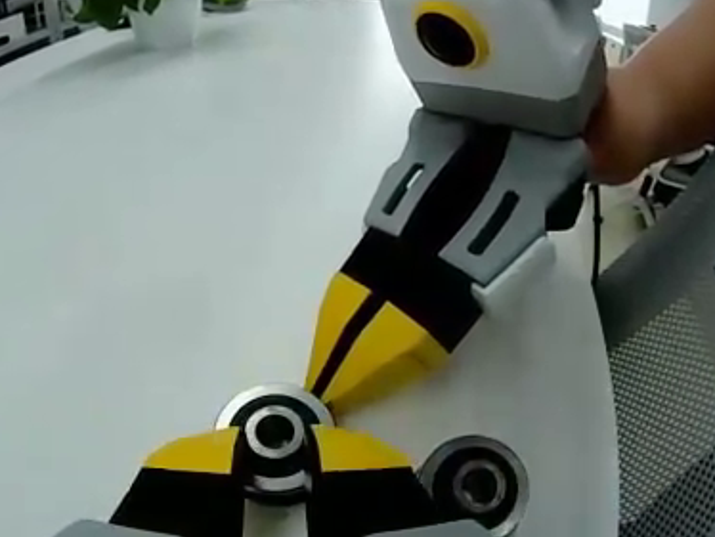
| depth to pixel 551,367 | 178 millimeters. |
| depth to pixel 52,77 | 499 millimeters. |
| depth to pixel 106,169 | 271 millimeters. |
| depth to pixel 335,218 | 246 millimeters. |
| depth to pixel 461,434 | 151 millimeters. |
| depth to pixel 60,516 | 98 millimeters. |
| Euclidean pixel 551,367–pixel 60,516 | 220 millimeters. |
